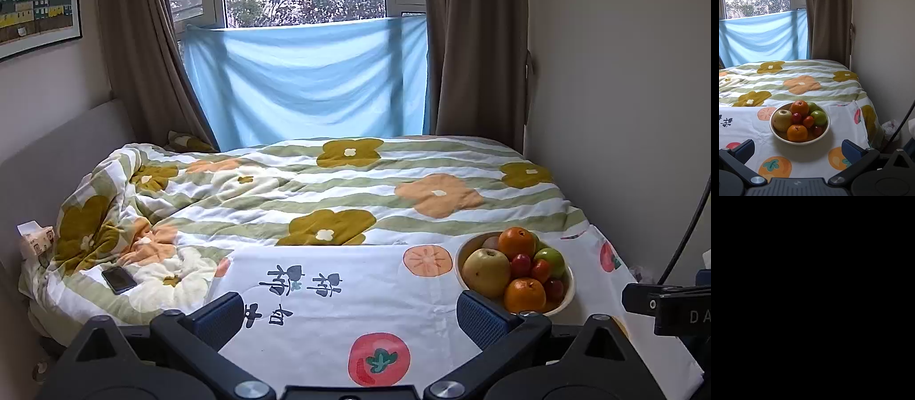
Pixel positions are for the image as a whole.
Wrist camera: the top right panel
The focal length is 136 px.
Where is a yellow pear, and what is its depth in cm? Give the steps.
Location: (782, 120)
Edge pixels: (775, 128), (789, 111)
Size in pixels = sqrt((789 - 775)**2 + (128 - 111)**2) = 22 px
True size ~ 7.2 cm
Distance from the camera = focal length * true size / size in pixels = 136 * 7.2 / 22 = 44.5 cm
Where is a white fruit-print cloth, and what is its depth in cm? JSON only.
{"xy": [725, 131], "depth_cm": 46.0}
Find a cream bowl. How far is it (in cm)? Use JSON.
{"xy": [813, 139], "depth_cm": 41.4}
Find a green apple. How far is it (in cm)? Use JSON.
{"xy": [819, 117], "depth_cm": 43.2}
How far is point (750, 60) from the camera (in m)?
1.695
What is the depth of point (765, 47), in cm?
160.5
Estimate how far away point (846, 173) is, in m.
0.063
